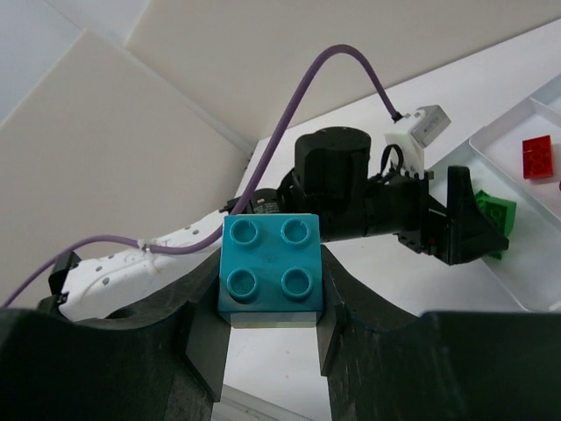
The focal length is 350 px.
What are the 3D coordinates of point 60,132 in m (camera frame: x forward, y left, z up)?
(0.793, 0.530, 0.177)

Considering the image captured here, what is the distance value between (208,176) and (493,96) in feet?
2.501

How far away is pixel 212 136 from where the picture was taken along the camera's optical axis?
1081 mm

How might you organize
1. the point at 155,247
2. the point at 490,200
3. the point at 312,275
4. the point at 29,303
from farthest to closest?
the point at 29,303 → the point at 490,200 → the point at 155,247 → the point at 312,275

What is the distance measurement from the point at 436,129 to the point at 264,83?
0.646 m

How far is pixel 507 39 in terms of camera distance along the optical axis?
62.7cm

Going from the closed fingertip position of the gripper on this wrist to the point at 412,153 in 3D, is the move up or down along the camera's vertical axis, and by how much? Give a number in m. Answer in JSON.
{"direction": "up", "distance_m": 0.074}

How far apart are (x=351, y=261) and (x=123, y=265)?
15.08 inches

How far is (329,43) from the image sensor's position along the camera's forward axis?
74.4 centimetres

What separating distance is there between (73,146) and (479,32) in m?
0.901

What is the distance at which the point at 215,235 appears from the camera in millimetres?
323

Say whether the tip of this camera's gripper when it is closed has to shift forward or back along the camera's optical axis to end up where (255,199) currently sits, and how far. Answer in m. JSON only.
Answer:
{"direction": "forward", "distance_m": 0.205}

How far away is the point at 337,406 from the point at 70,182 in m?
0.887

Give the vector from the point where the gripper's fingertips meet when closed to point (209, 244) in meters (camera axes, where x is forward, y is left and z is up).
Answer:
(0.174, 0.068, -0.015)

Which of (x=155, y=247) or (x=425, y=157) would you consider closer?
(x=155, y=247)

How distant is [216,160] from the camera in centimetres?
107.8

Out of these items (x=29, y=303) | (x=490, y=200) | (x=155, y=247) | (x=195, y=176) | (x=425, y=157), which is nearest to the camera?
(x=155, y=247)

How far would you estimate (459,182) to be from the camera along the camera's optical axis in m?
0.324

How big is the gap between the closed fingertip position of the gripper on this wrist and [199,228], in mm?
213

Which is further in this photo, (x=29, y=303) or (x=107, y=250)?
(x=107, y=250)

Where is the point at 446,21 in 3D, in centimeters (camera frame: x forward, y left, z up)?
(63.3, -29.4, 34.7)

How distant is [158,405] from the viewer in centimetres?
6.7

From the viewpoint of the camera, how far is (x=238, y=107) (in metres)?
1.016

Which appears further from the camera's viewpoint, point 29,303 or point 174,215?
point 174,215

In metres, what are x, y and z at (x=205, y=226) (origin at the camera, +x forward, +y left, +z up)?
(0.345, 0.083, -0.019)

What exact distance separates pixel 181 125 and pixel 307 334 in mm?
716

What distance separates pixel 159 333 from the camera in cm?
6.3
